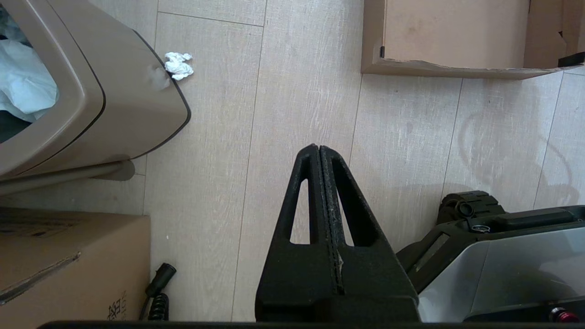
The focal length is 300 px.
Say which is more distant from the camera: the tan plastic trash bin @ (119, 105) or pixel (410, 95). That would be pixel (410, 95).
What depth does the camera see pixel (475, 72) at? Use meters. 0.563 m or so.
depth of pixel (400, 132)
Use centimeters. About 61.6 cm from the camera.
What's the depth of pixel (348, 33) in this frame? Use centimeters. Pixel (348, 33) sits about 59.2 cm away.
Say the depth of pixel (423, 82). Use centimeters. Somewhere near 60.5 cm.
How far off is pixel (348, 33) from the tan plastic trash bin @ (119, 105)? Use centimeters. They're about 44.9 cm apart.
